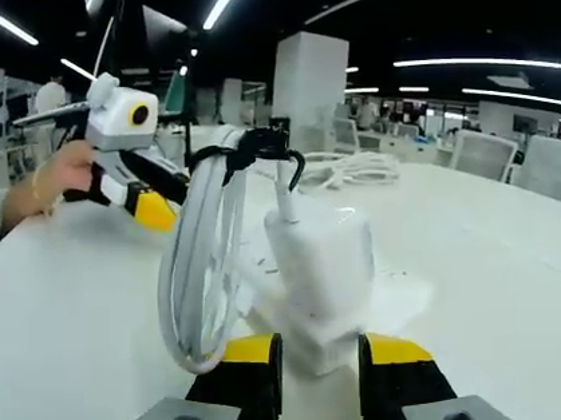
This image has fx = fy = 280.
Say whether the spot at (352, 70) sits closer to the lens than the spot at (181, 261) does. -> nope
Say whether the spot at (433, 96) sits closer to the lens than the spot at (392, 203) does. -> nope
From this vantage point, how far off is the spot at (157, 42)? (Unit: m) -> Around 1.376 m.
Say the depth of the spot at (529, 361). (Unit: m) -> Its depth is about 0.099 m.
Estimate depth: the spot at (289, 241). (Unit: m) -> About 0.117 m from the camera.
